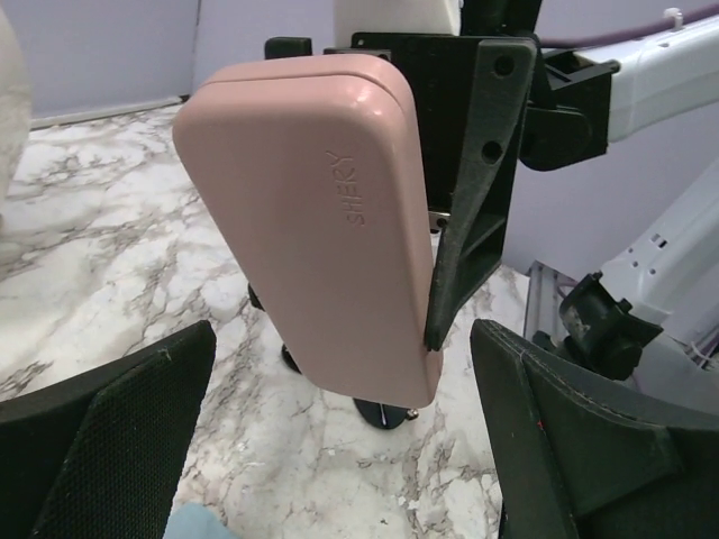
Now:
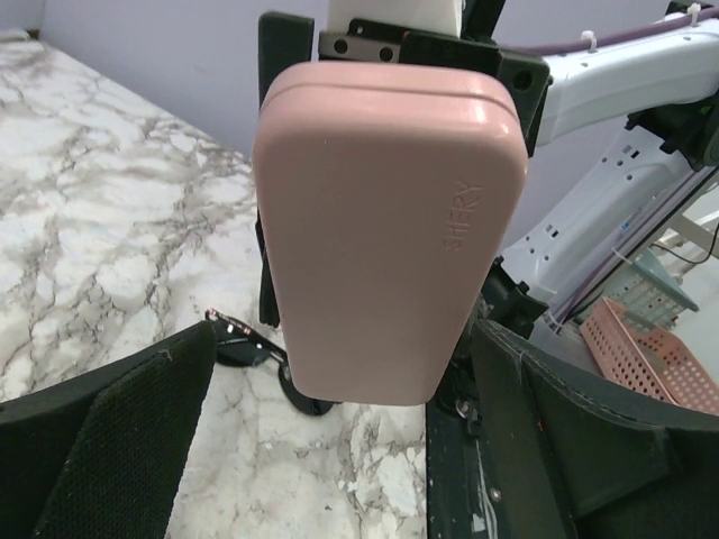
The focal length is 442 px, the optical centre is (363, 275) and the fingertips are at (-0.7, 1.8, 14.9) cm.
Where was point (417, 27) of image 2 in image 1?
[412, 31]
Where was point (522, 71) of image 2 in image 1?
[503, 56]
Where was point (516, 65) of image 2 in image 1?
[494, 51]
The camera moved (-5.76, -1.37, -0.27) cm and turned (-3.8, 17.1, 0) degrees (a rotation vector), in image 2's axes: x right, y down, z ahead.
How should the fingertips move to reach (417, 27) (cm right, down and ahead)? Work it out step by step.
Match in image 1: (412, 31)
Lens distortion: small
Without the rotation = (412, 31) rotated by (3.8, -17.1, 0) degrees = (278, -12)
Shift in x = 278 - 417 = -139 px
Pixels from centre = 278 - 363 = -85 px
Depth = (focal length * move right - pixels from centre * move ahead) / shift = (442 * (-5.76) - (-85) * (-0.27)) / (-139) = (-2545.92 - 22.95) / (-139) = -2568.87 / (-139) = 18.5 cm
Right of the camera = (x - centre x) * depth / focal length = (417 - 363) * 18.5 / 442 = 2.3 cm
Down from the camera = (y - centre y) * depth / focal length = (27 - 275) * 18.5 / 442 = -10.4 cm
Offset = (right, down, depth) - fingertips = (2.3, -10.4, 18.5) - (-0.7, 1.8, 14.9) = (3.0, -12.2, 3.6) cm
Between the fingers? no
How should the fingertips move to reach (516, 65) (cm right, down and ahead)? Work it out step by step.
Match in image 1: (494, 51)
Lens distortion: small
Without the rotation = (494, 51) rotated by (3.8, -17.1, 0) degrees = (361, 23)
Shift in x = 361 - 516 = -155 px
Pixels from centre = 361 - 363 = -2 px
Depth = (focal length * move right - pixels from centre * move ahead) / shift = (442 * (-5.76) - (-2) * (-0.27)) / (-155) = (-2545.92 - 0.54) / (-155) = -2546.46 / (-155) = 16.4 cm
Right of the camera = (x - centre x) * depth / focal length = (516 - 363) * 16.4 / 442 = 5.7 cm
Down from the camera = (y - centre y) * depth / focal length = (65 - 275) * 16.4 / 442 = -7.8 cm
Offset = (right, down, depth) - fingertips = (5.7, -7.8, 16.4) - (-0.7, 1.8, 14.9) = (6.4, -9.6, 1.5) cm
Between the fingers? no
